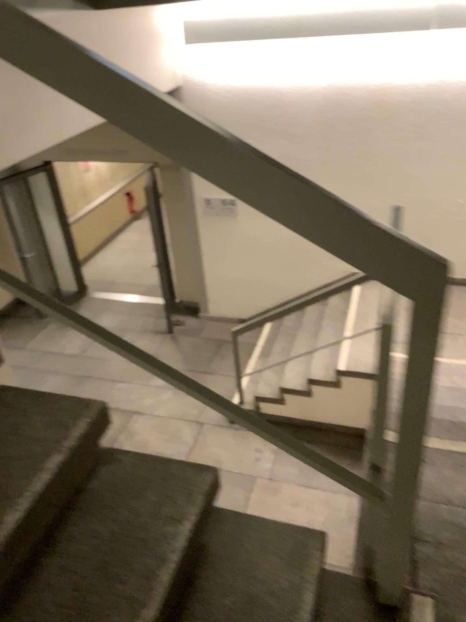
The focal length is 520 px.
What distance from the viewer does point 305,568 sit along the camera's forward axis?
4.12 ft

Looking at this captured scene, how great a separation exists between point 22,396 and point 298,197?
97cm

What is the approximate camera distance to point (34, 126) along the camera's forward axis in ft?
11.5

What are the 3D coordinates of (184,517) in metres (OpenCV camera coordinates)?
(-0.11, 0.50, 1.23)

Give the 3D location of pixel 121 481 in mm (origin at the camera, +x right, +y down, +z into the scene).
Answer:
(-281, 448, 1321)

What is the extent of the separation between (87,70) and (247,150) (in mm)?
285

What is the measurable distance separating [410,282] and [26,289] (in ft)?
2.73

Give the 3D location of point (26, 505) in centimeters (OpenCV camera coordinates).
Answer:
(-42, 42, 108)

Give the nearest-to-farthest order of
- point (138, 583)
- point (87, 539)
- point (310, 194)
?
point (310, 194), point (138, 583), point (87, 539)

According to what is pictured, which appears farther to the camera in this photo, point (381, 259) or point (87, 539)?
point (87, 539)

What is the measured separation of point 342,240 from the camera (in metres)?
0.84

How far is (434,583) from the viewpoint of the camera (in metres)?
1.58

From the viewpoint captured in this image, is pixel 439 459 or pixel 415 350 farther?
pixel 439 459

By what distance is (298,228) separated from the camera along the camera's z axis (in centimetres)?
87

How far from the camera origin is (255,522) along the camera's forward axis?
1351 mm

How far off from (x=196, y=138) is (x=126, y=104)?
0.12 metres

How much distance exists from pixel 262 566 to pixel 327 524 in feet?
10.9

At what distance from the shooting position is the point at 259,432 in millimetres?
1174

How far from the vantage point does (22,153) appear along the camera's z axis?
346 cm

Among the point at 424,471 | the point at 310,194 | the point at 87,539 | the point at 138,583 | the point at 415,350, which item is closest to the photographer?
the point at 310,194

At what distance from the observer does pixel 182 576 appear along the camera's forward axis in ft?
4.05

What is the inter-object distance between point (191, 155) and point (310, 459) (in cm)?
69
